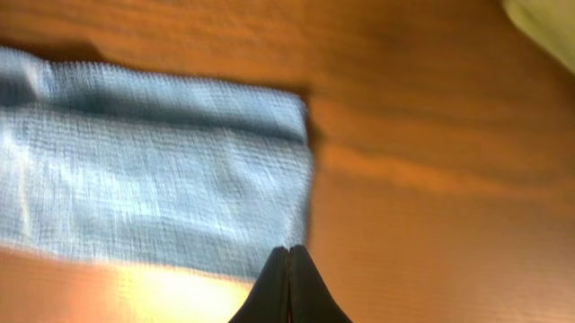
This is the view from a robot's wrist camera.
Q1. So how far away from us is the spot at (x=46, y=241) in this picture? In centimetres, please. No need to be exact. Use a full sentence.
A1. From the viewpoint of this photo, the spot at (x=46, y=241) is 18 centimetres away.

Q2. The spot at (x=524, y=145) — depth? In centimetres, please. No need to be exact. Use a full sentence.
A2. From the lens, the spot at (x=524, y=145) is about 18 centimetres away.

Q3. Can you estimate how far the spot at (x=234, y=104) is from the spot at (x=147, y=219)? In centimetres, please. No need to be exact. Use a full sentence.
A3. Going straight from the spot at (x=147, y=219) to the spot at (x=234, y=104) covers 9 centimetres.

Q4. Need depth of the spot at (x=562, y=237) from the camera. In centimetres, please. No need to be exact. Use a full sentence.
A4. The spot at (x=562, y=237) appears at a camera distance of 19 centimetres.

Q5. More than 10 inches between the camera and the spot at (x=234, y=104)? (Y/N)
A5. N

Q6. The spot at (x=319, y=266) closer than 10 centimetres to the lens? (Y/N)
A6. N

